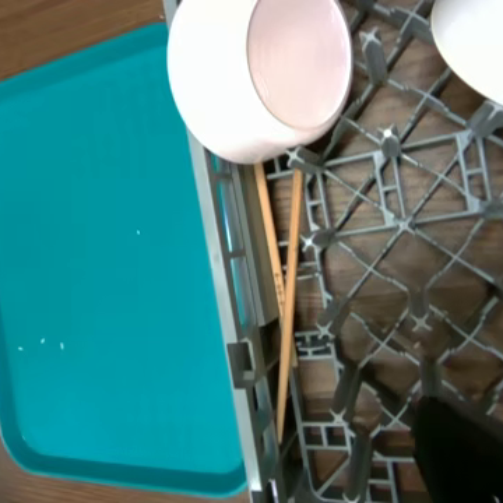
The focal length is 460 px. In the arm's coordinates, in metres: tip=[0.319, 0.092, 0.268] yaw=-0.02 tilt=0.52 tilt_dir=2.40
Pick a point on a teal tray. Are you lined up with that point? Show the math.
Teal tray: pixel (111, 376)
Going straight down, the gripper lands at: (344, 266)
Offset right in the image ≈ -0.216 m
Offset up in the image ≈ -0.123 m
Image right, in the arm's axes = (cos(yaw), sin(yaw)) = (cos(-0.02), sin(-0.02)) = (1.000, -0.020)
Image up, in the arm's axes = (-sin(yaw), cos(yaw)) = (0.020, 1.000)
Move = offset right × image right + offset up × image up = -0.216 × (1.000, -0.020) + (-0.123) × (0.020, 1.000) = (-0.218, -0.119) m
Goal = tip + move = (0.319, 0.092) + (-0.218, -0.119) = (0.101, -0.027) m
Length of the move = √((-0.218)² + (-0.119)²) = 0.248 m
Lined up (within 0.02 m)? 0.248 ≥ 0.02, so no
